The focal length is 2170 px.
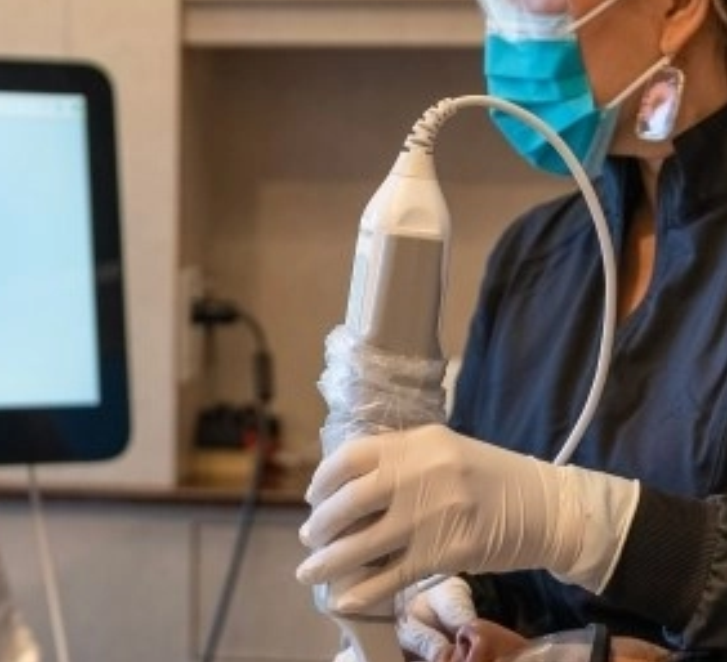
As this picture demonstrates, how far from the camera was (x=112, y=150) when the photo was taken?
6.58 ft

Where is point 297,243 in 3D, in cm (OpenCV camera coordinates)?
(-9, -12, 288)

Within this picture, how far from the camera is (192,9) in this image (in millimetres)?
2595

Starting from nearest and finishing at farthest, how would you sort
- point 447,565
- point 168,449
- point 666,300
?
point 447,565 → point 666,300 → point 168,449

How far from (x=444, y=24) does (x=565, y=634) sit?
129 centimetres

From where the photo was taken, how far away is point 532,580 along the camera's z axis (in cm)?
164

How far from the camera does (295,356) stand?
287 centimetres

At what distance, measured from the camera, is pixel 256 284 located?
2.89 metres

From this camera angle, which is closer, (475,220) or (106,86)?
(106,86)

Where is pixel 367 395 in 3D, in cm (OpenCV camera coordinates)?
(0, 4, 137)

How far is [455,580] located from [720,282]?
0.95 feet

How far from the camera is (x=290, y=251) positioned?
9.46 feet

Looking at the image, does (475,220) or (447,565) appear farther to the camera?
(475,220)

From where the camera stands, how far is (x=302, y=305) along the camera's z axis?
288 cm

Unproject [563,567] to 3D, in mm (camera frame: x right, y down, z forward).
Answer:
(121, 143, 1320)

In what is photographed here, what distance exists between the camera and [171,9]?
2565 millimetres

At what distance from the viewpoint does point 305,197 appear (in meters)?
2.88

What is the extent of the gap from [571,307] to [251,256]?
1.22 metres

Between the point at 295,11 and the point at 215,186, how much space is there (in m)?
0.37

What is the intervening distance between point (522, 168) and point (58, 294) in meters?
0.99

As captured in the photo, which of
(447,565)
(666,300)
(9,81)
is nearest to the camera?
(447,565)

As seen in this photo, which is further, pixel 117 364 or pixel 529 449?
pixel 117 364

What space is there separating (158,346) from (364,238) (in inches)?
48.9
